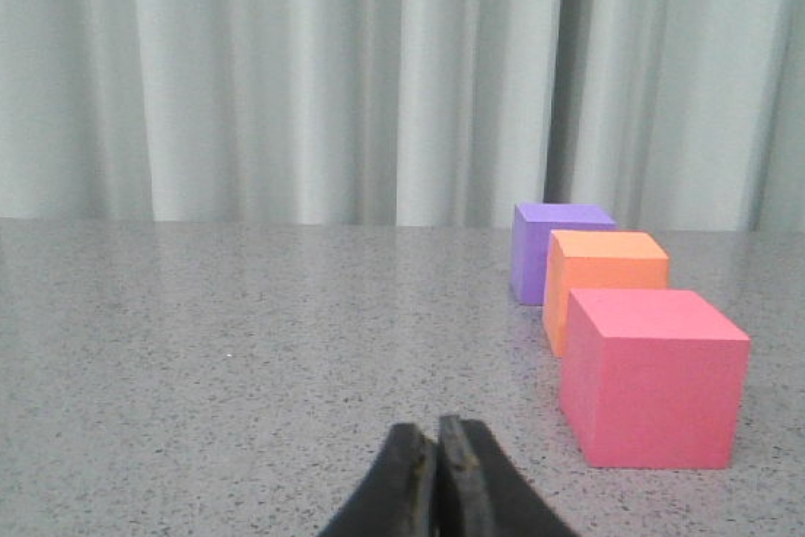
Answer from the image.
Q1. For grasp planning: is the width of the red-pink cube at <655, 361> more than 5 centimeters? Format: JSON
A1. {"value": true}

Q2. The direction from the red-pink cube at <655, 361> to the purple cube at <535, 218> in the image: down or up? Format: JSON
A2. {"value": "up"}

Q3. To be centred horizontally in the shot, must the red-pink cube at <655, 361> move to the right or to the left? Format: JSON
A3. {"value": "left"}

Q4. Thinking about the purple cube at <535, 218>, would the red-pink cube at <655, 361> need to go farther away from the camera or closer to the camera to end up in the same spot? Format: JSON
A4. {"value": "farther"}

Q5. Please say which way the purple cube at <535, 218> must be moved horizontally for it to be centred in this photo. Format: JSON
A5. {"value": "left"}

